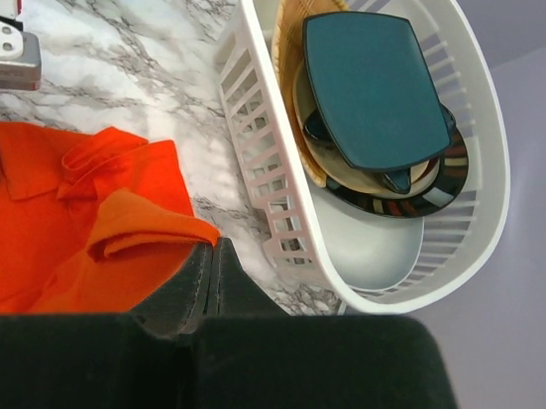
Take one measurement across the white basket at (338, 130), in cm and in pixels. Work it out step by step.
Real size ≈ 33.5 cm
Edges: (237, 159), (493, 87)
Apparent size = sqrt((493 - 237)^2 + (159 - 87)^2) = 266 px
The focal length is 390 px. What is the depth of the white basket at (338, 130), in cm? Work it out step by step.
Distance from the camera = focal length * real size / apparent size = 390 * 33.5 / 266 = 49.1 cm
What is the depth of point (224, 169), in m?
0.500
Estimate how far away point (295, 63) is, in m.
0.451
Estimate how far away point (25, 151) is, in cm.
40.0
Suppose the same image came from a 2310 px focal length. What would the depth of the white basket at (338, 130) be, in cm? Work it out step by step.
Distance from the camera = focal length * real size / apparent size = 2310 * 33.5 / 266 = 290.9 cm
